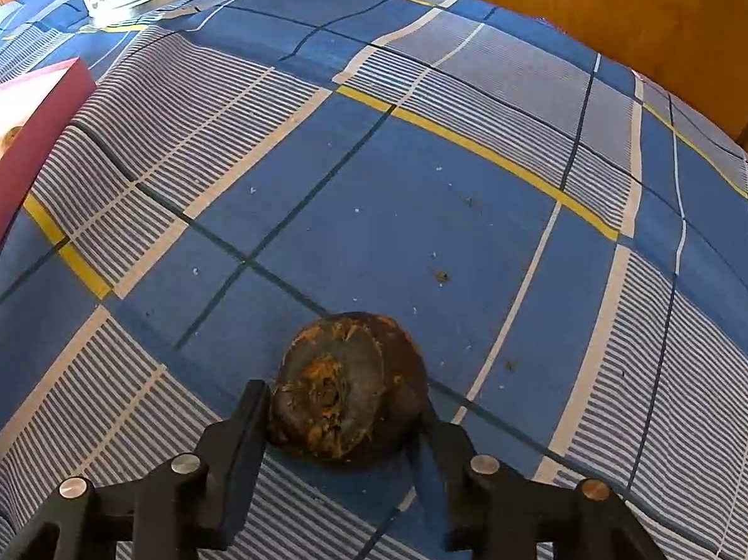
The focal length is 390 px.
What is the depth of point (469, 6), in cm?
24.7
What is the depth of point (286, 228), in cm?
15.4
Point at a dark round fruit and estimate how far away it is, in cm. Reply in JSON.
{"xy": [350, 383], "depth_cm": 9.6}
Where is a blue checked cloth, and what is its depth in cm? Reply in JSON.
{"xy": [312, 137], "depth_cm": 17.6}
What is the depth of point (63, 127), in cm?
18.1
